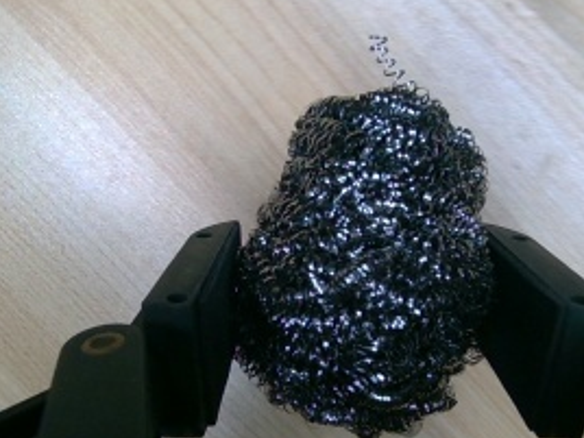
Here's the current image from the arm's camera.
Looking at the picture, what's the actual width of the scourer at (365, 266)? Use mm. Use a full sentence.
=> The span of the scourer at (365, 266) from edge to edge is 45mm.
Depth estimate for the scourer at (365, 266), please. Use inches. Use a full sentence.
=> The distance between the lens and the scourer at (365, 266) is 3.0in.
